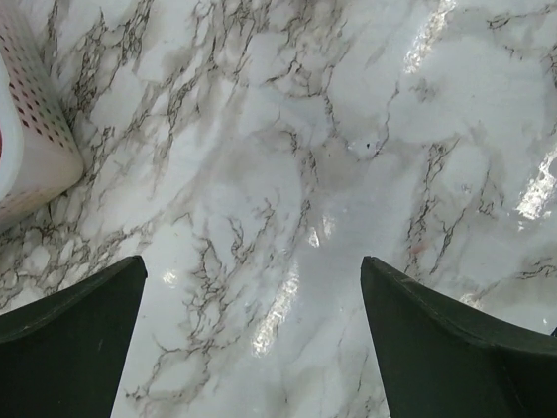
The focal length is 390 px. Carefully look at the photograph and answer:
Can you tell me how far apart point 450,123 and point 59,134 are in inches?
11.48

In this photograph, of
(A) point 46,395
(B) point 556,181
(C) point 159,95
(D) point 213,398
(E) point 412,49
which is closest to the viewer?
(A) point 46,395

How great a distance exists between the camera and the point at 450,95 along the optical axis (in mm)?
260

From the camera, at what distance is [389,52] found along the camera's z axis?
0.272m

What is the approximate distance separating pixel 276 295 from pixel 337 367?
0.066 meters

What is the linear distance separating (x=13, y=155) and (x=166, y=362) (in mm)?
186

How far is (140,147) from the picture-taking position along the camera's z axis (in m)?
0.320

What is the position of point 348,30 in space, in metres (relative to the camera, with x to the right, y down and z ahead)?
(0.050, -0.128, 0.281)

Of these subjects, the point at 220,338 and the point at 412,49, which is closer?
the point at 412,49

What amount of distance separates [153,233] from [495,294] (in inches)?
9.85

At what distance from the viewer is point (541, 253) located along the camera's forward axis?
0.791 feet

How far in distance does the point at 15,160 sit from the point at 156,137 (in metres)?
0.113

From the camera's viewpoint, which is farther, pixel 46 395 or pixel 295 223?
pixel 295 223

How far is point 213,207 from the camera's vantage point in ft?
0.983

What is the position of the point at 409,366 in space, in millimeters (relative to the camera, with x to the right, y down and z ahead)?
(35, 43, 105)

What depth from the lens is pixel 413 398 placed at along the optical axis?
0.102m

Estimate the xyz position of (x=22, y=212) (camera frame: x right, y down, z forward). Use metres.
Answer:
(-0.218, 0.003, 0.322)

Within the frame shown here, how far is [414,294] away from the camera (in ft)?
0.347

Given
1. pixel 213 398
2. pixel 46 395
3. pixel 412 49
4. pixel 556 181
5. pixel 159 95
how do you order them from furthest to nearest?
pixel 159 95 > pixel 213 398 > pixel 412 49 > pixel 556 181 > pixel 46 395

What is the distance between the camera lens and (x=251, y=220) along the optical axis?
0.291m

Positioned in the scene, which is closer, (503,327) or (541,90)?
(503,327)

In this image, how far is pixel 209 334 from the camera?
0.966ft

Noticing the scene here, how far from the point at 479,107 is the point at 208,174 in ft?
0.639
